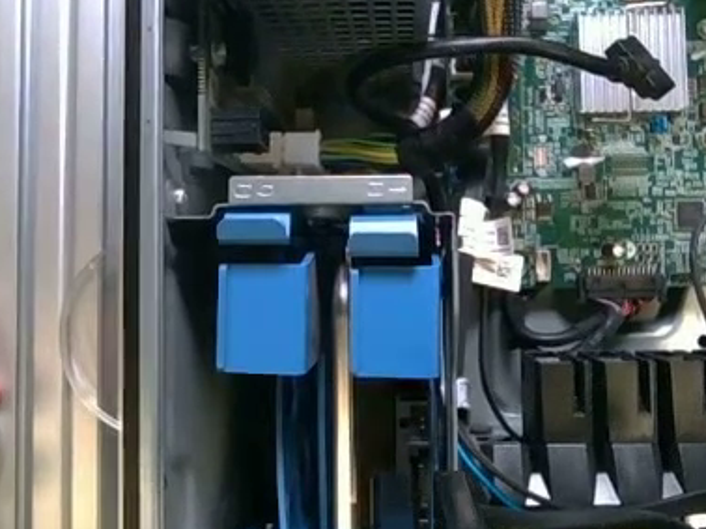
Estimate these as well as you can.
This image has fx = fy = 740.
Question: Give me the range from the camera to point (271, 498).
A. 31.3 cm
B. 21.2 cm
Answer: B

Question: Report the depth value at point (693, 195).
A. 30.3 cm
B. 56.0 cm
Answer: A

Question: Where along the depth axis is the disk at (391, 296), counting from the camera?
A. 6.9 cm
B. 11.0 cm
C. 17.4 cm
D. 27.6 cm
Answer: C

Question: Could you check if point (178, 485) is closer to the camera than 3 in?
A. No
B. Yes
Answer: A

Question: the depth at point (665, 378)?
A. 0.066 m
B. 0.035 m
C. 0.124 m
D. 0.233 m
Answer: D

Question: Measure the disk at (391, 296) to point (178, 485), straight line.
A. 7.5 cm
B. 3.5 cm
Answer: A

